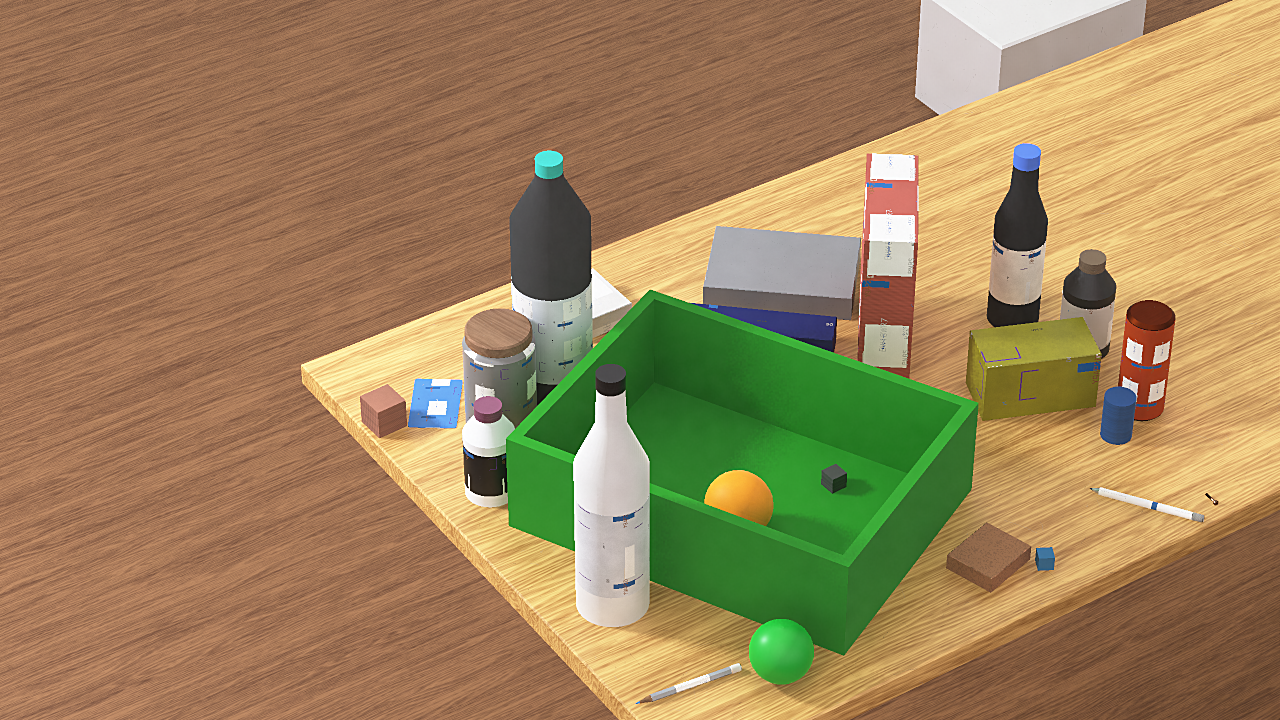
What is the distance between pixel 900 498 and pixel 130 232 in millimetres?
2138

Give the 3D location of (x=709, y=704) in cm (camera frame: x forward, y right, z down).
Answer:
(317.1, 6.9, 34.3)

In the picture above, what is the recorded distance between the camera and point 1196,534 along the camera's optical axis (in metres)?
3.378

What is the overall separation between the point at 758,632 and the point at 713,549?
11.2cm

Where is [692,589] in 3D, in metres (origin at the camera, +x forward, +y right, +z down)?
(3.289, 0.054, 0.237)

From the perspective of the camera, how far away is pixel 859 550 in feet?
10.406

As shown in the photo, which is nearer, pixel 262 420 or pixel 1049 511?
pixel 1049 511

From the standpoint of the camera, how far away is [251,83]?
5392 mm

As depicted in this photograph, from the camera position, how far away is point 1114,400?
11.366 feet

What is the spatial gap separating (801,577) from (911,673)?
150 millimetres

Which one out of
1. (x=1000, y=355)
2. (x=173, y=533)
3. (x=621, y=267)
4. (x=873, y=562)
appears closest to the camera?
(x=873, y=562)

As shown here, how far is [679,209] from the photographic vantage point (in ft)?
16.732

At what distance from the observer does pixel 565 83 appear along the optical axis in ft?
17.686

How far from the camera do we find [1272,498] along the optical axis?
3426mm

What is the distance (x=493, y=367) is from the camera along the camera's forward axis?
11.211ft

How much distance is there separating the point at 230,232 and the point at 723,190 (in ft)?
2.601

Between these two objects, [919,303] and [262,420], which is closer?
[919,303]
